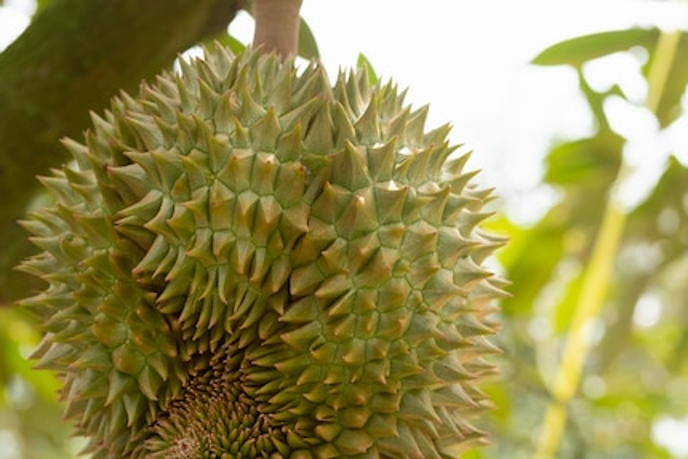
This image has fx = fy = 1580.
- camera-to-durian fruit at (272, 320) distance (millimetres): 702
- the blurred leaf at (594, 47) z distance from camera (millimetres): 1095
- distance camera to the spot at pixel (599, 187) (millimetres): 1181
